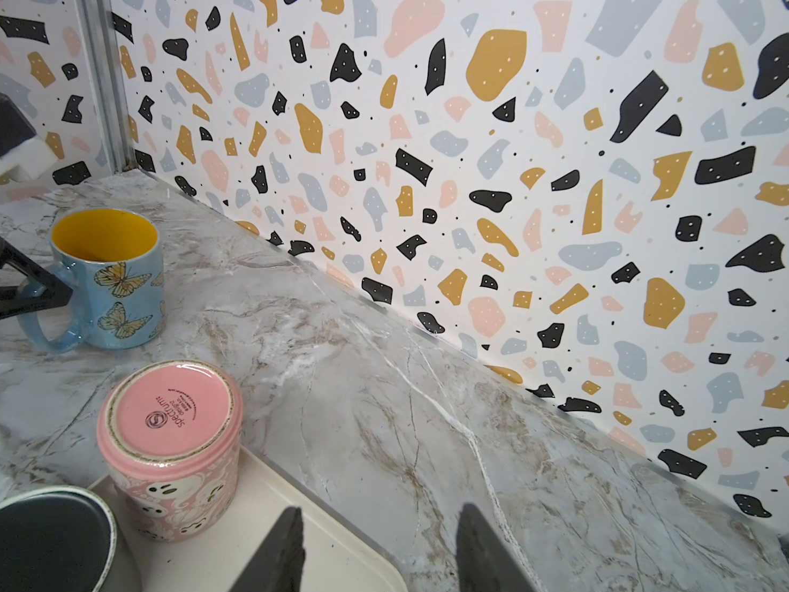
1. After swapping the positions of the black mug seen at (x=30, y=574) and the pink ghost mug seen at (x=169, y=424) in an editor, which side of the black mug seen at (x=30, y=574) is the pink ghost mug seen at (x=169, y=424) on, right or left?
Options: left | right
left
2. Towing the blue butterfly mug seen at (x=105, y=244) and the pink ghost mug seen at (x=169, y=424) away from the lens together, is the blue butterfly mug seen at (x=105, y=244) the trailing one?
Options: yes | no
no
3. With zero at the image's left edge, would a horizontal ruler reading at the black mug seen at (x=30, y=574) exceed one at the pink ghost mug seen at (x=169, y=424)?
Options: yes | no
no
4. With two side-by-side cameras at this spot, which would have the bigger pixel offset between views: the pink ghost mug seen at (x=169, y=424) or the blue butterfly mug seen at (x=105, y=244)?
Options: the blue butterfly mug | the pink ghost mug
the pink ghost mug
